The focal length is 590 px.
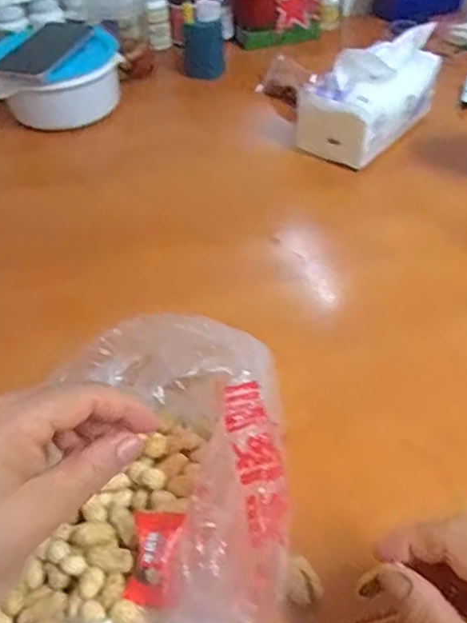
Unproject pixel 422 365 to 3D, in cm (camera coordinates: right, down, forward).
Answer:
(14.7, 4.2, 46.1)

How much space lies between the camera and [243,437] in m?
0.326

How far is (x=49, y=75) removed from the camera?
698 mm

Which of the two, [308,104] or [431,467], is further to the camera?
[308,104]

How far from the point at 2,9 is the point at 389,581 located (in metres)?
0.910

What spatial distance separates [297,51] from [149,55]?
0.749 feet

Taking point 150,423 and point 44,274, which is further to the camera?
point 44,274

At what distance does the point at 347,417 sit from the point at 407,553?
0.483 ft

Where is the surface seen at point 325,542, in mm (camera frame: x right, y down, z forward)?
(57, 142, 362)

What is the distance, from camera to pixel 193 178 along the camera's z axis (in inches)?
26.22

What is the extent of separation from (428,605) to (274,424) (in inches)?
4.67

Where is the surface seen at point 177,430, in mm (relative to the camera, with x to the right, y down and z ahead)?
(-38, 82, 405)

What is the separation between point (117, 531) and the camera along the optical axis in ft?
1.192

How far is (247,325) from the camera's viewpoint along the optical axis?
1.592 ft

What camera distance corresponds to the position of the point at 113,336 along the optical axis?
0.409 metres

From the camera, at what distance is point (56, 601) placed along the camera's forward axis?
33.4 centimetres

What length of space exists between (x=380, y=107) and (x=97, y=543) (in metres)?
0.517

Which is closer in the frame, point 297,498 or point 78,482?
point 78,482

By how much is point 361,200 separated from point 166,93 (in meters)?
0.360

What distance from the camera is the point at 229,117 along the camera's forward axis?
77.6 cm

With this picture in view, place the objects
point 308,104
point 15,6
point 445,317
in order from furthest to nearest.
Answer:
1. point 15,6
2. point 308,104
3. point 445,317

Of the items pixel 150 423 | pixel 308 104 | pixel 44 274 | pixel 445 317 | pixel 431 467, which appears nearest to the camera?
pixel 150 423

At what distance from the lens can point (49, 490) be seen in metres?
0.263
